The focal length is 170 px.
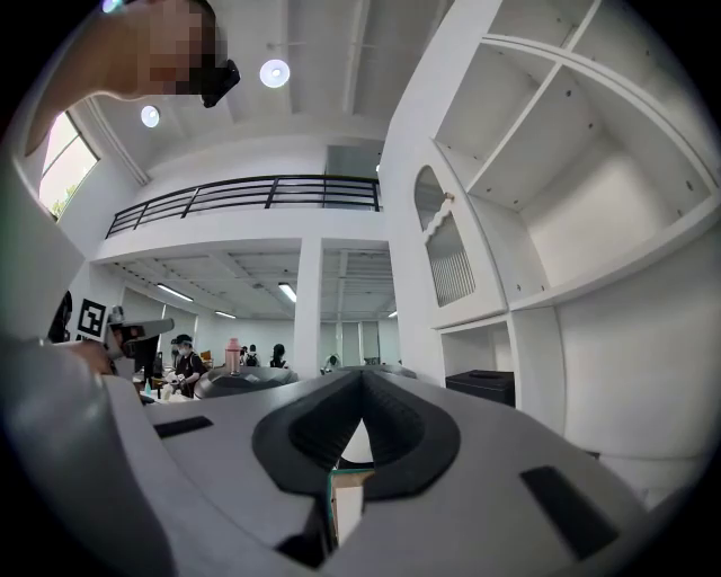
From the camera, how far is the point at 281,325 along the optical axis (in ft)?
18.222

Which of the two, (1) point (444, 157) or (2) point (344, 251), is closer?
(1) point (444, 157)

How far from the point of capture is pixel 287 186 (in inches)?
88.27

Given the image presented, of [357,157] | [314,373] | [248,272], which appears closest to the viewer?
[314,373]

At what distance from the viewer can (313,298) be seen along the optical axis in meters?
1.596

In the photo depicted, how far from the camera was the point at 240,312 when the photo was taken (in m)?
4.968

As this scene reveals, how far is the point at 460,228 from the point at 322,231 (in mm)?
1679

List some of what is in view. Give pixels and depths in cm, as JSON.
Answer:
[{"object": "door", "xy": [439, 254], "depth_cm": 53.0}]

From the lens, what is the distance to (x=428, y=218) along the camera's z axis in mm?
587

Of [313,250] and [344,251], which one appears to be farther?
[344,251]

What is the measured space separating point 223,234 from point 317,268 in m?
1.281

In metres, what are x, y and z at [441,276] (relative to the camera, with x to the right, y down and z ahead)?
(0.258, -0.032, 0.525)

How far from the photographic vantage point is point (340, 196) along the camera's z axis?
239.9 cm

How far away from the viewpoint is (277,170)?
2667 millimetres

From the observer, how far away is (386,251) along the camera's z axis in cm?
218.3

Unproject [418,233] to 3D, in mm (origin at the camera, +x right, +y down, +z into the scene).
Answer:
(233, -219, 668)

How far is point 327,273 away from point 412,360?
2212mm

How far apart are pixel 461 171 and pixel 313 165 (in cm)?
338.9
